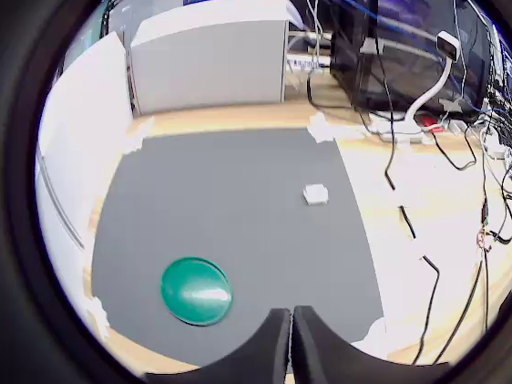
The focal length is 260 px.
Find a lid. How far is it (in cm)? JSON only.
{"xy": [196, 289], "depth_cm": 22.8}
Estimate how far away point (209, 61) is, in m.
0.421
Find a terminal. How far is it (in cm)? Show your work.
Pixel: (315, 192)
Opposite edges: (302, 195), (327, 193)
Apparent size = sqrt((327 - 302)^2 + (195 - 193)^2) = 25 px
True size ≈ 3.1 cm
Depth = focal length * true size / apparent size = 260 * 3.1 / 25 = 32.2 cm
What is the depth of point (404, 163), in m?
0.393
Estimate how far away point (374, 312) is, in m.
0.219
